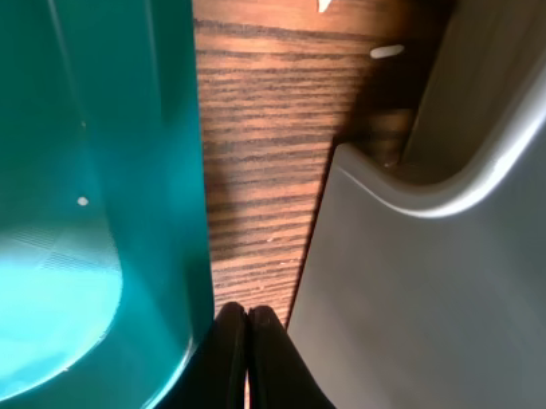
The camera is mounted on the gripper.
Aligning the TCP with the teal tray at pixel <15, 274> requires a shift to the left.
